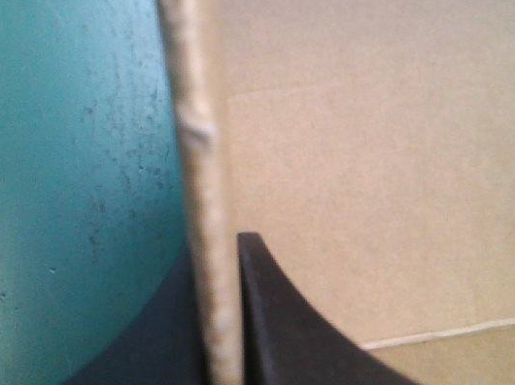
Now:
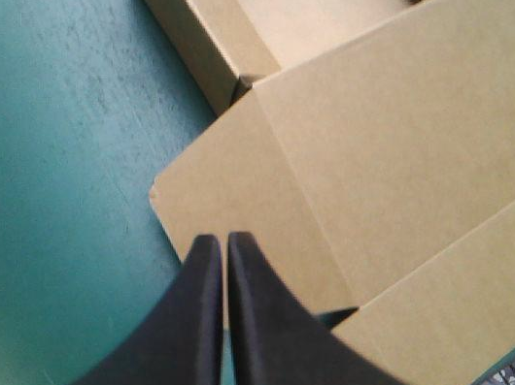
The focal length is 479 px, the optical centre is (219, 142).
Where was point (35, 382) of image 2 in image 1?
out of view
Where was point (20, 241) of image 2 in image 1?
out of view
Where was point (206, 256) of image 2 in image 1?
on the gripper
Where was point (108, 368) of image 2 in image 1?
on the gripper
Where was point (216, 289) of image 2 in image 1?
on the gripper
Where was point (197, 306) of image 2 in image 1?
on the gripper
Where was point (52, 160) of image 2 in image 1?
out of view
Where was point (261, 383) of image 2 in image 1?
on the gripper
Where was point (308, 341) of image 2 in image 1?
on the gripper
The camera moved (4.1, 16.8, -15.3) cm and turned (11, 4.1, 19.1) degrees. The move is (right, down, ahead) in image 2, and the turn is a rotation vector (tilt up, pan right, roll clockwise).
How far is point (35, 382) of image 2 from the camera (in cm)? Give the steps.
Match in image 1: out of view, so can't triangulate
Depth ≈ 33.8 cm
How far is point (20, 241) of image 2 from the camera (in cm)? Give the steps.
Match in image 1: out of view, so can't triangulate
Depth ≈ 36.6 cm
